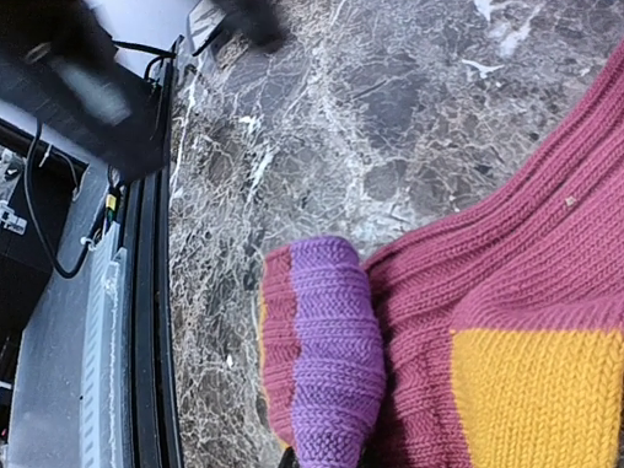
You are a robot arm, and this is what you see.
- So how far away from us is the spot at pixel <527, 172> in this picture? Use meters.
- About 0.089 m.
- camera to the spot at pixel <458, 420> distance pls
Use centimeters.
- About 7.7 cm.
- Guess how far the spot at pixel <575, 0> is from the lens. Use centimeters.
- About 10.6 cm.
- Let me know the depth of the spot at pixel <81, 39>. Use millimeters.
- About 102 mm.
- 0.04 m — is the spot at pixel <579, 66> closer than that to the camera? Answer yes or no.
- No.
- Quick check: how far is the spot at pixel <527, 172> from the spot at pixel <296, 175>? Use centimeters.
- About 10.2 cm.
